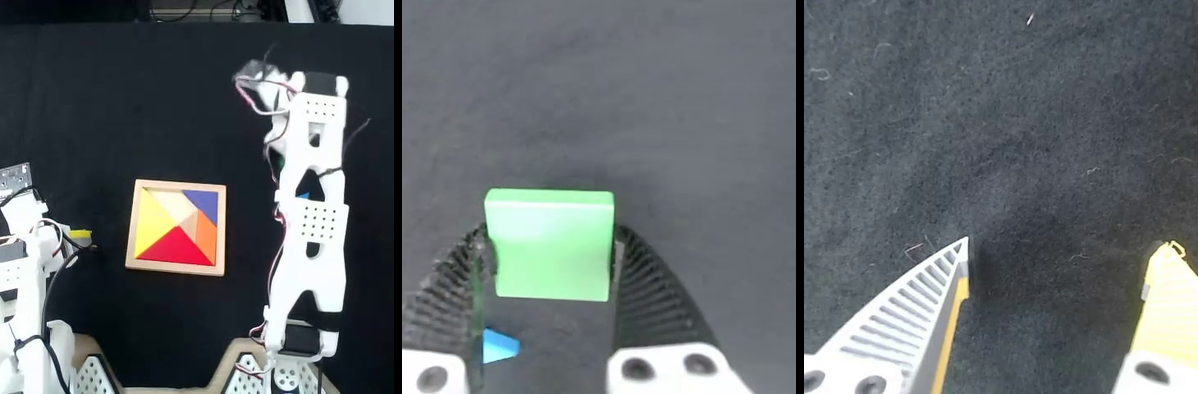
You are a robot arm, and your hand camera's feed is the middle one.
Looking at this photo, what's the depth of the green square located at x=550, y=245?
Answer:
0.121 m or so.
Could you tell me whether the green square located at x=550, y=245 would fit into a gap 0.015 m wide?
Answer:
No
